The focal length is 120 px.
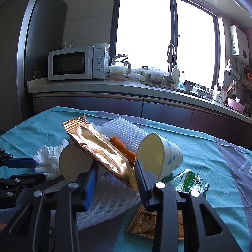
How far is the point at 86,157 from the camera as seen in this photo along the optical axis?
0.122m

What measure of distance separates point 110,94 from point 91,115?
287 mm

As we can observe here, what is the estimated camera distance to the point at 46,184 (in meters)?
0.141

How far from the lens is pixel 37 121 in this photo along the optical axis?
32.0 cm

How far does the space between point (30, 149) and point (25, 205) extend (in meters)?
0.224

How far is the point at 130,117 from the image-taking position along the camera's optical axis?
40.9 centimetres

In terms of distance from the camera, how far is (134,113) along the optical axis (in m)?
0.695

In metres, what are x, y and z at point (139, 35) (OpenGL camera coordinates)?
(0.170, 1.012, -1.046)

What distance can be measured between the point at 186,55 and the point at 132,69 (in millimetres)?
750

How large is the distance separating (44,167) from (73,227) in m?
0.170

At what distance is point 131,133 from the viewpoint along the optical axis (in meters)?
0.273

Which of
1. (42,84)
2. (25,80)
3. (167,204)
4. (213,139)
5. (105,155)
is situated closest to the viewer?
(167,204)

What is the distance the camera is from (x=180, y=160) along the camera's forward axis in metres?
0.179

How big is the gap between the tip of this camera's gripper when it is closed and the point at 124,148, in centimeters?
9.4

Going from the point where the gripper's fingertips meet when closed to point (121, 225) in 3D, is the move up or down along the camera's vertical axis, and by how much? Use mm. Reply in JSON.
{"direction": "down", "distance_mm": 80}

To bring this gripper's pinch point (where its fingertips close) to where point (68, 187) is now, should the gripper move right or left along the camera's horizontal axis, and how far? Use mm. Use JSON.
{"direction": "left", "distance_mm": 28}

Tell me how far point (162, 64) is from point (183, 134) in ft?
3.730

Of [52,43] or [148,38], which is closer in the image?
[52,43]

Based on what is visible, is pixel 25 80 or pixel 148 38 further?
pixel 148 38

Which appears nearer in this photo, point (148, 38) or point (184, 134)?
point (184, 134)

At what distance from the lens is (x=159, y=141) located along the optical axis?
149mm

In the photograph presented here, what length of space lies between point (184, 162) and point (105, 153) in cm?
20.2

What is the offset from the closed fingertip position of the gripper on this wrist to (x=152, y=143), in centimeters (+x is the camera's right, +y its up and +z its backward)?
(4.6, 2.2, -3.1)

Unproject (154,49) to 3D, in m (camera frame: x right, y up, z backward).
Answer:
(0.334, 0.868, -1.116)

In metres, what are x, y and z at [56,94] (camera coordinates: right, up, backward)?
(-0.422, 0.205, -0.619)

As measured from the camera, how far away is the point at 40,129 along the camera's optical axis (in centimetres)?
28.1

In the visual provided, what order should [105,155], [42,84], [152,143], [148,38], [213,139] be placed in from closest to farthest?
[105,155] < [152,143] < [213,139] < [42,84] < [148,38]
